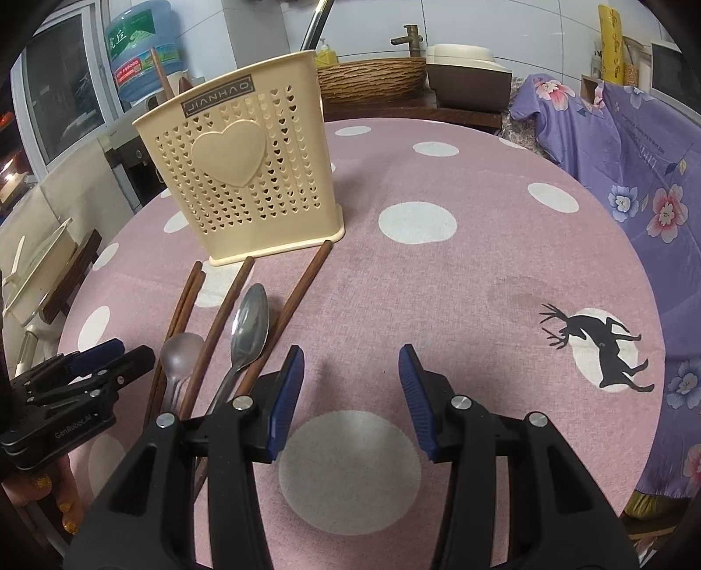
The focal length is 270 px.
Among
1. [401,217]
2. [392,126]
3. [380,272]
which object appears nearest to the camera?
[380,272]

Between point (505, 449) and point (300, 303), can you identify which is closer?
point (505, 449)

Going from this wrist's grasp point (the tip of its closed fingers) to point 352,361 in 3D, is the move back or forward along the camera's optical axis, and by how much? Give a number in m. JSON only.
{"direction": "forward", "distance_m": 0.023}

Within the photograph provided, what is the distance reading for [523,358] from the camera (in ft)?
0.437

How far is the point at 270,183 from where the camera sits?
183 millimetres

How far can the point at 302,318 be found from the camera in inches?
7.05

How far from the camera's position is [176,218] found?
13.15 inches

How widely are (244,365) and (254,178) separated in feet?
0.426

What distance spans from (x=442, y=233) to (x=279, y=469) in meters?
0.210

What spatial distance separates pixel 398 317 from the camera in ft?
0.554

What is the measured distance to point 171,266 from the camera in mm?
249

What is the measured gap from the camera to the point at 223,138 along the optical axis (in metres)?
0.149

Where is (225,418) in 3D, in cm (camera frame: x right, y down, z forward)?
(-3.8, 4.1, 6.8)

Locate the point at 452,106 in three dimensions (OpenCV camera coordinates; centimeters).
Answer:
(26.5, -46.2, 55.9)

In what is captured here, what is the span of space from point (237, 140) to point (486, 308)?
202 millimetres

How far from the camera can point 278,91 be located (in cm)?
13.3

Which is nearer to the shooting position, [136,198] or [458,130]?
[458,130]

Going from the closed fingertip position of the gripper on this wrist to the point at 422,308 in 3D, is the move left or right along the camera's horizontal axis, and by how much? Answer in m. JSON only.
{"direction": "right", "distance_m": 0.045}

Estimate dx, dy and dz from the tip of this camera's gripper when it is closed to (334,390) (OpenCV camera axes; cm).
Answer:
(-1.1, 2.3, 1.2)

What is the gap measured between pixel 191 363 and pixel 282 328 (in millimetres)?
75

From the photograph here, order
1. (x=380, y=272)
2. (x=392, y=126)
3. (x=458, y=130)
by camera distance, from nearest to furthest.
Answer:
(x=380, y=272) → (x=458, y=130) → (x=392, y=126)

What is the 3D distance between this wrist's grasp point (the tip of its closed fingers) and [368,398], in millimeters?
27

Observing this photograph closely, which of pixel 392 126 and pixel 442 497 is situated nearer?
pixel 442 497

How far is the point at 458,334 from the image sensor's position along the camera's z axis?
153mm

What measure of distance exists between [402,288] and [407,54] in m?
1.093

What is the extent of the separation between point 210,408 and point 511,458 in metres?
0.160

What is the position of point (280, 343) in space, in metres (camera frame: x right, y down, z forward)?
(-0.046, 0.038, 0.168)
